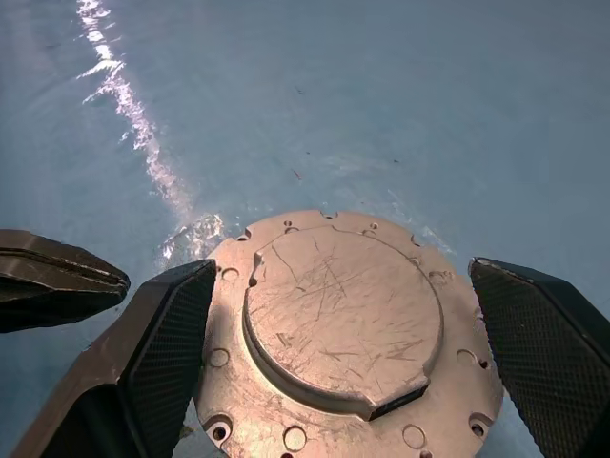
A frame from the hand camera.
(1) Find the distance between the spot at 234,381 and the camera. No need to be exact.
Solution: approximately 0.09m
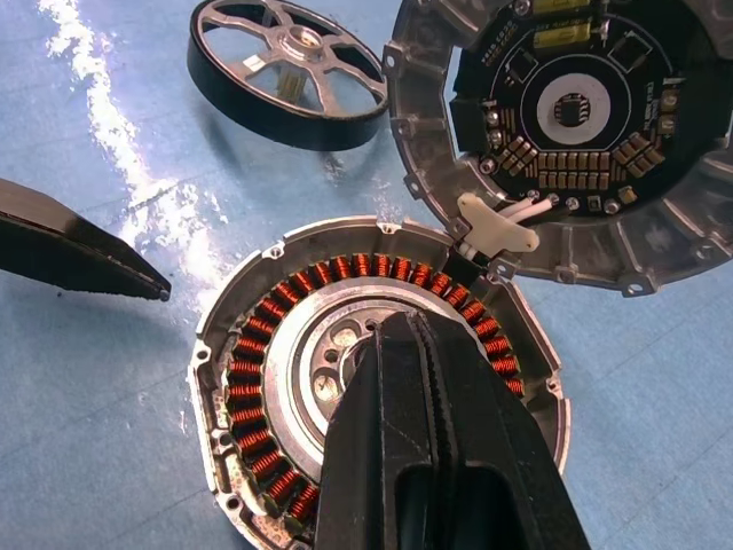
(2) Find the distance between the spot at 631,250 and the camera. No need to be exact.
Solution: approximately 0.11m
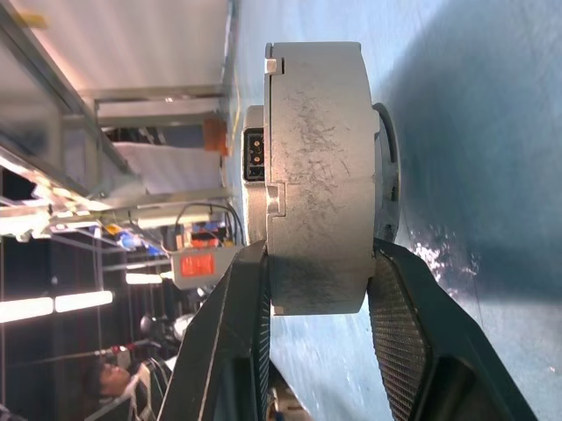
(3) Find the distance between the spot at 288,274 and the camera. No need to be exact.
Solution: approximately 0.09m
